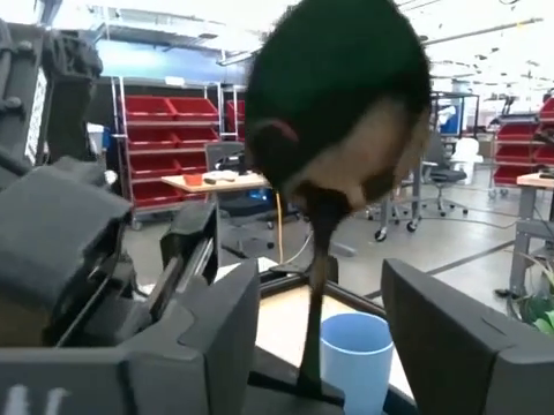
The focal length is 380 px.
In this image, the depth of the spot at x=404, y=244 is roughly 11 feet.
The camera sees the spot at x=468, y=210 at a depth of 15 feet.
The spot at x=238, y=238 sits 12 feet from the camera.
The spot at x=184, y=99 has a depth from the camera of 13 feet.
Measured from the camera, the spot at x=474, y=54 is 15 feet away.
Comparing the spot at x=419, y=362 with the spot at x=553, y=138, the object at greater depth is the spot at x=553, y=138.
Measured point to point, the spot at x=404, y=244 and the spot at x=474, y=54 are 9 feet apart.
